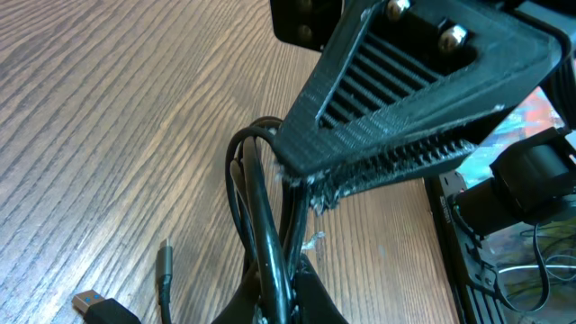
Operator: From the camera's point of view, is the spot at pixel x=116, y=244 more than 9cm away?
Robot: Yes
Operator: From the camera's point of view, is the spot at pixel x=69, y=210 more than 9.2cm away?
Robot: Yes
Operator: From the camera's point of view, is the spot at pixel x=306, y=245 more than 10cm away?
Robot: Yes
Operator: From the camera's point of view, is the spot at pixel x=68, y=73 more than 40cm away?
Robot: No
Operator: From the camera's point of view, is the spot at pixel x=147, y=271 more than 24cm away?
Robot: No
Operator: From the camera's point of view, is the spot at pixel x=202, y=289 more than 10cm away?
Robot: Yes
